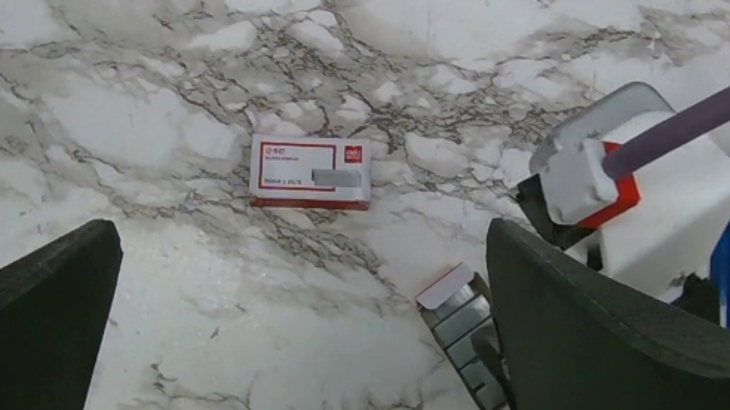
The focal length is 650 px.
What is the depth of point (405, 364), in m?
0.357
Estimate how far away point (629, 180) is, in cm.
17.2
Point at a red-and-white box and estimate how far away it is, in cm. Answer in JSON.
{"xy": [310, 171], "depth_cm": 36.2}
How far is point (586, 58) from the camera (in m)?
0.410
